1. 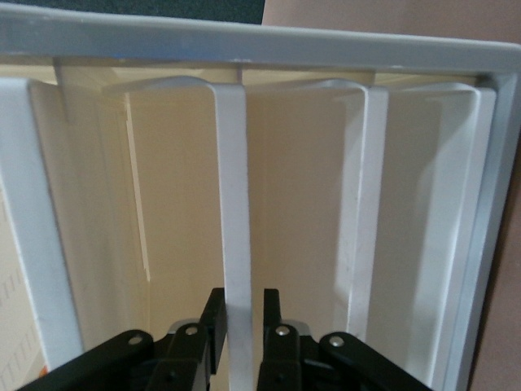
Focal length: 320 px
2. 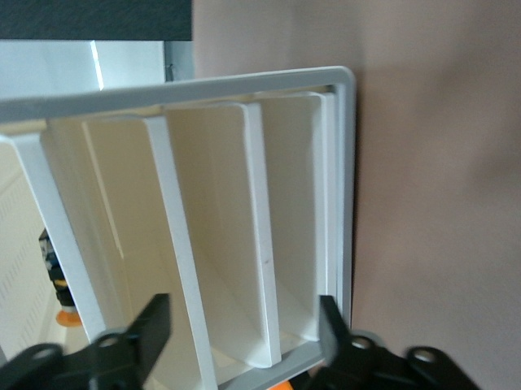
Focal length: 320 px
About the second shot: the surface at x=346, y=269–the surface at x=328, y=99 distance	0.157 meters.
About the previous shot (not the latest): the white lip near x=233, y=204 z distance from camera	0.129 meters.
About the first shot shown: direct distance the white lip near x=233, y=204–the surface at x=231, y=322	0.057 meters.
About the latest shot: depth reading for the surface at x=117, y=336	0.114 meters.
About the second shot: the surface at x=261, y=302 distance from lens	0.282 meters.
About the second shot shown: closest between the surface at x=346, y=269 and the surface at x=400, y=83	The surface at x=400, y=83.
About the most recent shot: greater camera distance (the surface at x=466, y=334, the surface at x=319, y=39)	The surface at x=319, y=39.
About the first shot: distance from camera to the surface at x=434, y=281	0.196 meters.
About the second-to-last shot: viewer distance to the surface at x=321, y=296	0.205 meters.
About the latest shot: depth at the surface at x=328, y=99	0.247 meters.
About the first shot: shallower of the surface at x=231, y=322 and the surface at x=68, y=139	The surface at x=68, y=139.
